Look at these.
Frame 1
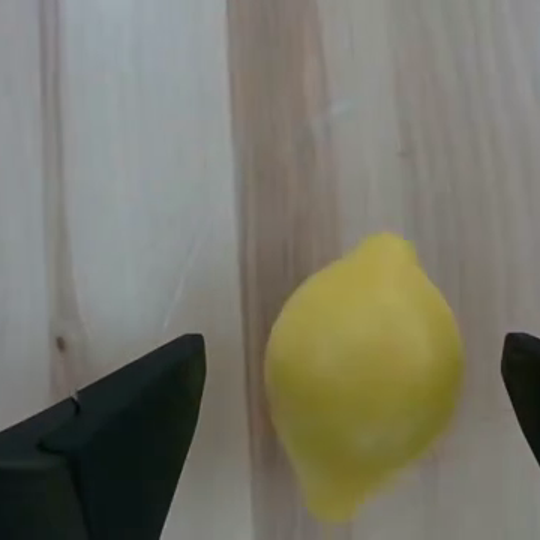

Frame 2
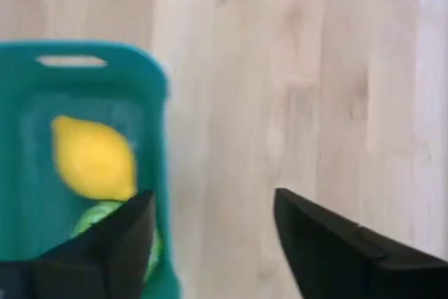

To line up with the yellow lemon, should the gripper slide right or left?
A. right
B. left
B

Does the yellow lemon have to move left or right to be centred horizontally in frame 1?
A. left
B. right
A

